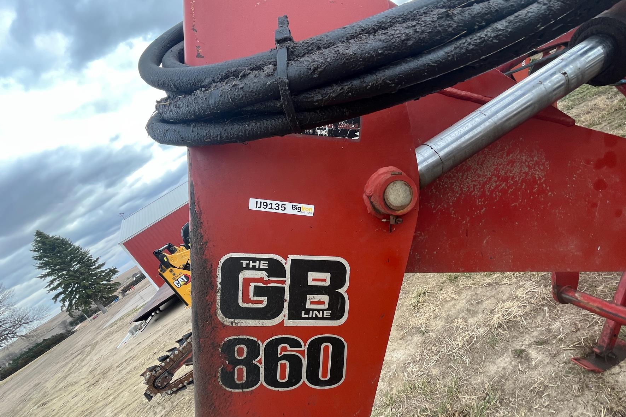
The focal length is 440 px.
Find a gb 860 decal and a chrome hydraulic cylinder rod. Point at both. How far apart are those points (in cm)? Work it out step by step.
Gb 860 decal: at (277, 305), depth ≈ 61.5 cm
Chrome hydraulic cylinder rod: at (513, 108), depth ≈ 60.3 cm
Gap in the image plane ≈ 42.3 cm
Depth gap = 61.5 - 60.3 = 1.2 cm
Straight-line distance = sqrt(gap in the image plane^2 + depth gap^2) = sqrt(42.3^2 + 1.2^2) = 42.3 cm
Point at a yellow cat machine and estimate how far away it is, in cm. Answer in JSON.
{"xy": [183, 347], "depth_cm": 315.5}
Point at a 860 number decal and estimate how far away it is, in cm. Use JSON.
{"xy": [283, 362], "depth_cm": 63.2}
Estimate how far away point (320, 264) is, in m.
0.616
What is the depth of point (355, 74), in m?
0.511
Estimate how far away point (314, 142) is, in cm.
60.3
